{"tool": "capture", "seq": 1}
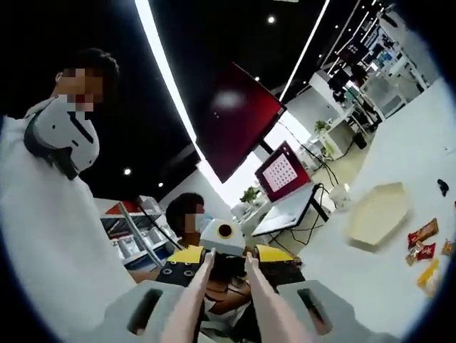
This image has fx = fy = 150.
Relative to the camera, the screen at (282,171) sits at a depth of 0.7 metres.
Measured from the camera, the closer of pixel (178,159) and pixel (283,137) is pixel (178,159).
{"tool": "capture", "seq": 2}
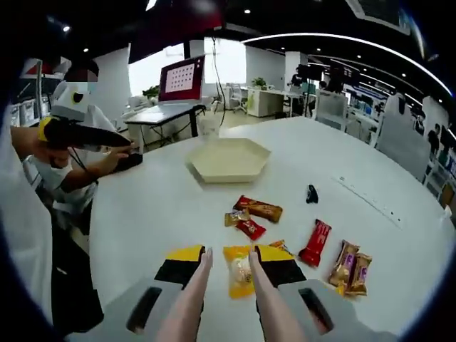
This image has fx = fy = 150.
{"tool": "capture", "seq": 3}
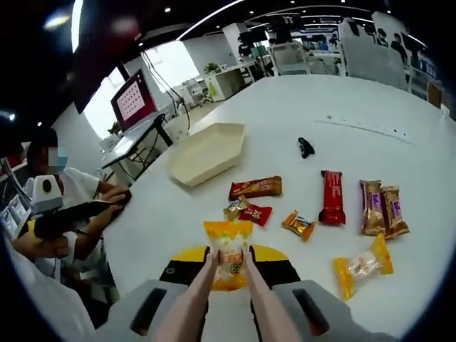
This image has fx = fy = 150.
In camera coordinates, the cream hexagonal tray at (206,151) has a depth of 0.4 metres.
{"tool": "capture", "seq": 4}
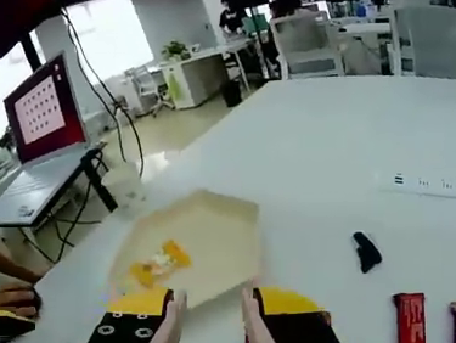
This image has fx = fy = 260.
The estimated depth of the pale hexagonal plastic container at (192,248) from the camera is 0.3 metres.
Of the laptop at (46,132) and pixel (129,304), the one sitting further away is the laptop at (46,132).
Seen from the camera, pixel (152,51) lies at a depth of 4.9 metres.
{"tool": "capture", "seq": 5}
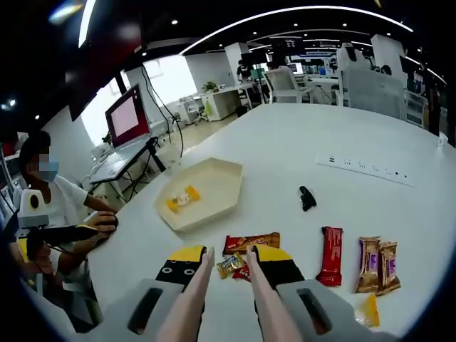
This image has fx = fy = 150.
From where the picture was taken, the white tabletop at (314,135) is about 0.4 metres away.
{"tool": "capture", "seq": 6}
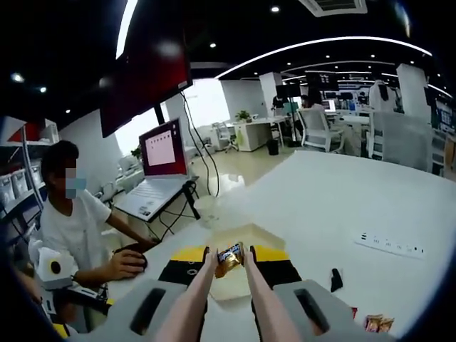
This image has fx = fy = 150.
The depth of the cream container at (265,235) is 0.3 metres.
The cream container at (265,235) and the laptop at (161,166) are 0.5 metres apart.
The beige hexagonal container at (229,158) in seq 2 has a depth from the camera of 0.4 metres.
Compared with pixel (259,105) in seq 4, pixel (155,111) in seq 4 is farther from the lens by 3.5 metres.
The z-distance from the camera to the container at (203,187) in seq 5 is 0.4 metres.
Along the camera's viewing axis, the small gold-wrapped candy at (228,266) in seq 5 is 0.2 metres out.
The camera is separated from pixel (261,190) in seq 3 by 0.2 metres.
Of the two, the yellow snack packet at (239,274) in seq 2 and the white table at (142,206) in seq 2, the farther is the white table.
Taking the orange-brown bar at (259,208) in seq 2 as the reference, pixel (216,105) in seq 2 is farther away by 3.8 metres.
